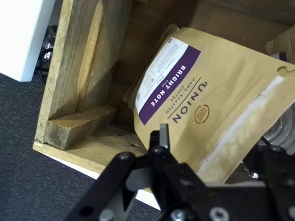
Taking the point at (10, 54) as the reference, how far behind it is the point at (32, 138) in depth?
38.5 in
Which is nearer in depth, the point at (258, 109) or the point at (283, 12)?
The point at (258, 109)
Range to the point at (3, 188)?
56.2 in
Please tell me the depth of the point at (6, 29) as seen from the camera.
13.4 in
At what distance from the camera does the point at (124, 119) appear?
13.0 in
